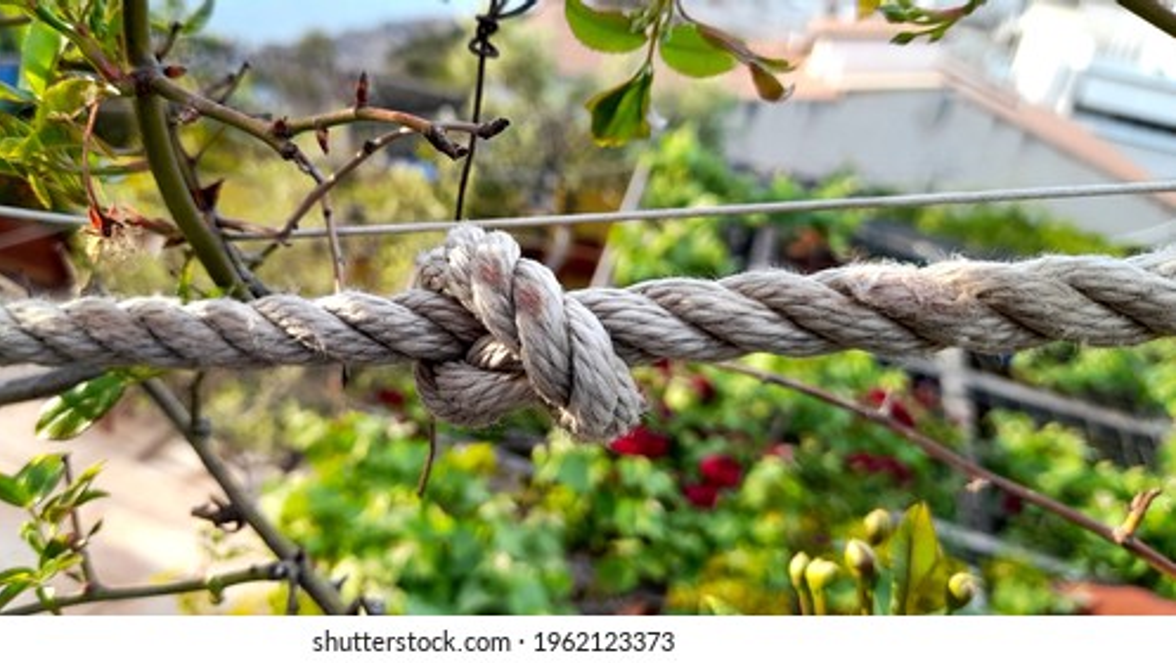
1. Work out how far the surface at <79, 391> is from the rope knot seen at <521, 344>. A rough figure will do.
approximately 14 cm
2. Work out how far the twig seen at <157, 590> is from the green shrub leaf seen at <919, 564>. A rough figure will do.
approximately 22 cm
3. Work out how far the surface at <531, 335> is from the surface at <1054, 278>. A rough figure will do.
approximately 10 cm
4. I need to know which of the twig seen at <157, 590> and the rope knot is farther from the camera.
the twig
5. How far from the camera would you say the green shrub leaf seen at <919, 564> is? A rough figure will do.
approximately 45 cm
